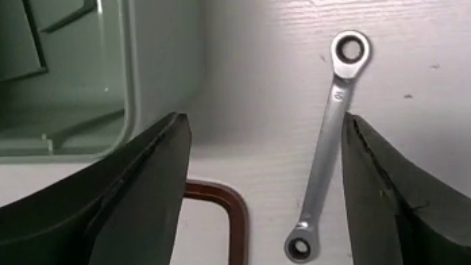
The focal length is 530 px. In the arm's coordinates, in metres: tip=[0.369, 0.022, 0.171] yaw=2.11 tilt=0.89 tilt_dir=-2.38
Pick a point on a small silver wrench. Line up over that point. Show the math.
Small silver wrench: at (350, 46)
Spot straight below the gripper: (348, 92)
Gap right in the image: about 0.000 m
Gap up in the image: about 0.026 m
Image right, in the arm's axes = (cos(yaw), sin(yaw)) = (cos(2.11), sin(2.11)) = (-0.513, 0.858)
Image up, in the arm's axes = (-sin(yaw), cos(yaw)) = (-0.858, -0.513)
Move = gap right * image right + gap up * image up = 0.000 * (-0.513, 0.858) + 0.026 * (-0.858, -0.513) = (-0.022, -0.013) m
Target = tip + move = (0.369, 0.022) + (-0.022, -0.013) = (0.347, 0.009) m
Distance to move = sqrt((-0.022)^2 + (-0.013)^2) = 0.026 m
Already lined up (within 0.02 m)? 0.026 >= 0.02, so no
